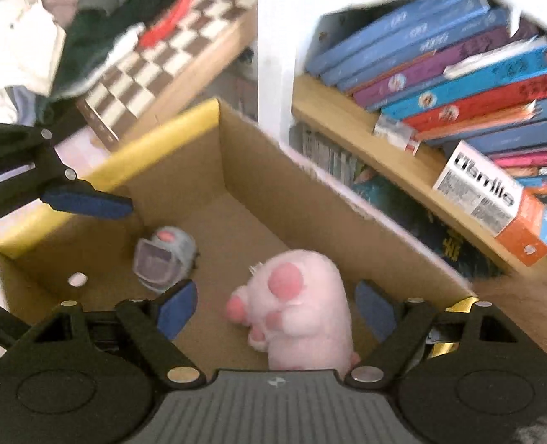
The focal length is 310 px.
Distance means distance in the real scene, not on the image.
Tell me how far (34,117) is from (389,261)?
0.493 metres

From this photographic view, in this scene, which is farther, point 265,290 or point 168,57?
point 168,57

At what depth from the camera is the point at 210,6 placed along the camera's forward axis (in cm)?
33.3

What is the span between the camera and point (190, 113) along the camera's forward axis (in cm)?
22.9

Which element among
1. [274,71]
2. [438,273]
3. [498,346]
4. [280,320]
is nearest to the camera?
[498,346]

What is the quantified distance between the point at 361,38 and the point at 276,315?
30.8 cm

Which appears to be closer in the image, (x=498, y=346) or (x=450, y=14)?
(x=498, y=346)

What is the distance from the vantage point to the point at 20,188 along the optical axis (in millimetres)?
105

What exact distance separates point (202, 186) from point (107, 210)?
0.141 m

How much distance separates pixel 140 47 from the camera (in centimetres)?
35.0

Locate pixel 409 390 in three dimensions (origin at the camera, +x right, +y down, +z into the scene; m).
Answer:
(0.024, 0.031, 0.047)

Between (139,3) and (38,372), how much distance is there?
536 millimetres

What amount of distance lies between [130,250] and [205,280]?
0.080 m

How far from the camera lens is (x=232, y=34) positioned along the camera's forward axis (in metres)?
0.322

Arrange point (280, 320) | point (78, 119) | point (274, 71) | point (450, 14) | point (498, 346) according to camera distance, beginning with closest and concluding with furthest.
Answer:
point (498, 346) < point (280, 320) < point (450, 14) < point (274, 71) < point (78, 119)

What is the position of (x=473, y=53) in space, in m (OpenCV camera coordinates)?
(0.190, -0.158, 0.220)

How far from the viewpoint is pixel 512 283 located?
0.605 feet

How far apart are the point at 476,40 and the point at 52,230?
398 mm

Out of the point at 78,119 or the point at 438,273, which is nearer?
the point at 438,273

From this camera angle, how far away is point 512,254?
254mm

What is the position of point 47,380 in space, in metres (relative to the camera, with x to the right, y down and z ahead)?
(-0.043, 0.031, 0.043)

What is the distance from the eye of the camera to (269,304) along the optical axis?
0.643 feet

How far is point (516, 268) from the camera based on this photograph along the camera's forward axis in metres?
0.247
